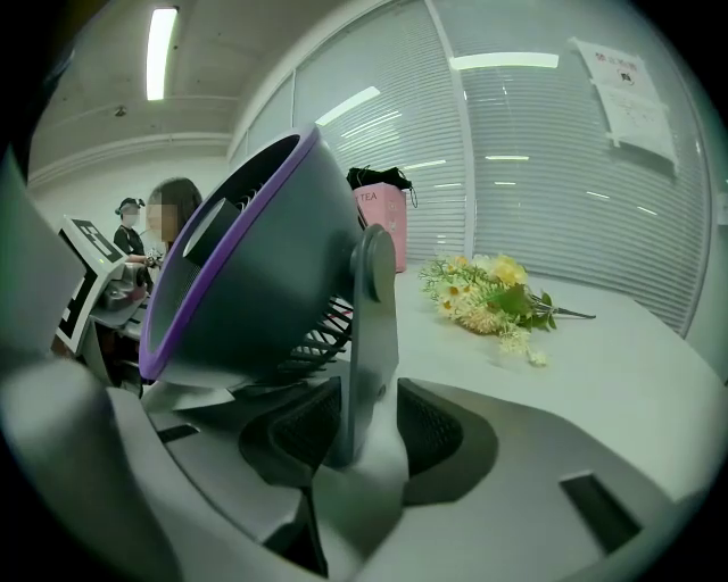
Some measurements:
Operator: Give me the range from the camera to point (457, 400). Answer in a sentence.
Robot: It's about 6.2 cm away.
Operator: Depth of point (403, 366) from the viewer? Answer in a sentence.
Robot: I'd estimate 15.8 cm.
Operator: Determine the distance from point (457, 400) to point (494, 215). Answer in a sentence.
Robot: They're about 65.3 cm apart.
